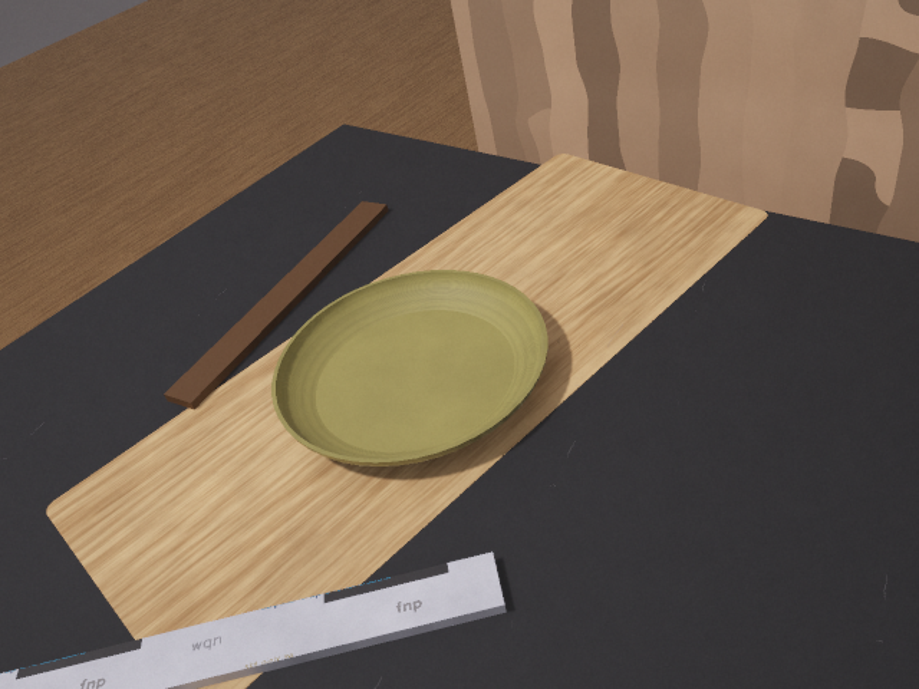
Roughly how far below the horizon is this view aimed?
~40 deg
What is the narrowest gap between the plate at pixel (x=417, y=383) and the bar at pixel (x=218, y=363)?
~5 centimetres
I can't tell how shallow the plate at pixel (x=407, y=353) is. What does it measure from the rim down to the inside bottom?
~2 centimetres
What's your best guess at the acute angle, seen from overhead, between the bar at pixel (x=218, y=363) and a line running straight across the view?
~61 deg
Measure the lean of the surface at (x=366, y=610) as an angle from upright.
~90 deg
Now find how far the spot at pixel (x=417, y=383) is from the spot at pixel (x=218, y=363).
~16 centimetres
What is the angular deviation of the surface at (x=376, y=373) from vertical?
~90 deg
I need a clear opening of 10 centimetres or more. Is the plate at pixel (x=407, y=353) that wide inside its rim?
yes
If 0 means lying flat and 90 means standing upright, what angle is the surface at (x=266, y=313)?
~1 deg
